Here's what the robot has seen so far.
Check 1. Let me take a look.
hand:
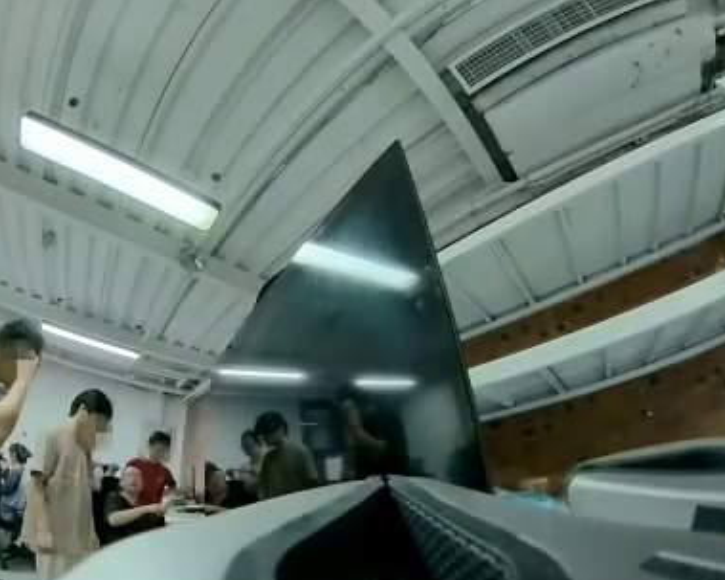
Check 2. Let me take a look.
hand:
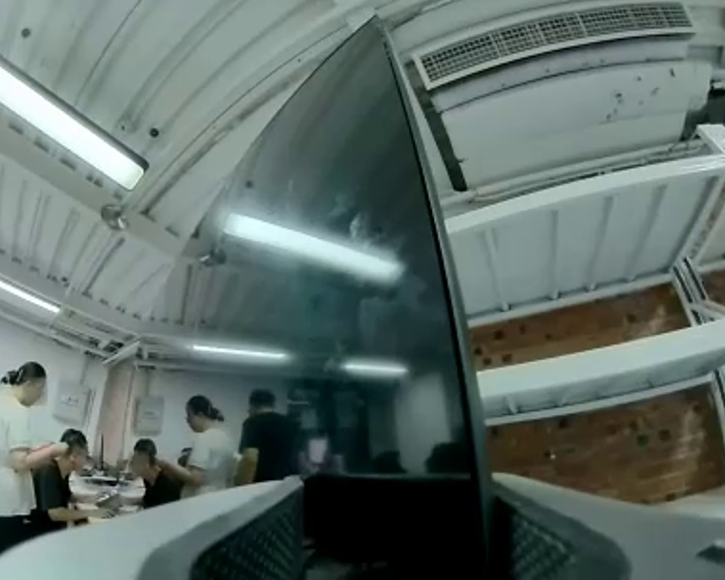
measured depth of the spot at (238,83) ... 1.30m
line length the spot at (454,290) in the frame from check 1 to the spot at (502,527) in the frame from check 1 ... 1.09m
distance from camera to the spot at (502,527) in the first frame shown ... 0.05m
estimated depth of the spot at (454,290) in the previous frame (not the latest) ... 1.09m
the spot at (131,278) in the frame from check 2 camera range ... 2.69m
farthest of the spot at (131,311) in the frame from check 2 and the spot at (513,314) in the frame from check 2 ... the spot at (131,311) in the frame from check 2
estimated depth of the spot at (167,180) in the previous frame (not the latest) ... 1.32m
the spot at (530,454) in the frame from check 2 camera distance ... 0.86m
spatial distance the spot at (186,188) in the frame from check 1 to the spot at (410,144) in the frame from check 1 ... 1.28m
